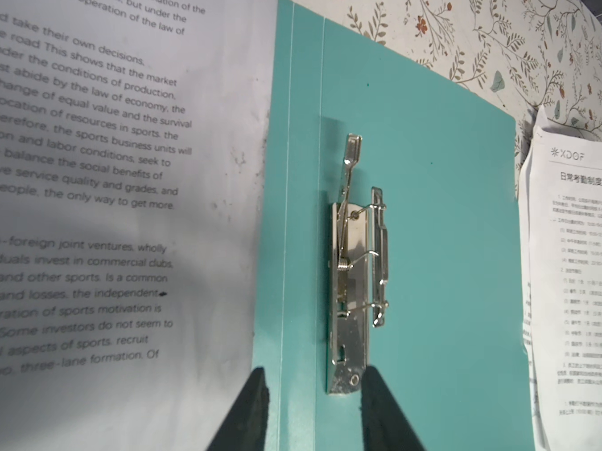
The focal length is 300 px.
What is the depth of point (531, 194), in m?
0.32
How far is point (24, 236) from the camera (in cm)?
10.2
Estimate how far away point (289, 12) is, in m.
0.17
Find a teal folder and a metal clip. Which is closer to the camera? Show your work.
Teal folder: at (447, 355), depth ≈ 21.5 cm
Metal clip: at (358, 230), depth ≈ 16.7 cm
Depths: 16.7 < 21.5
Answer: metal clip
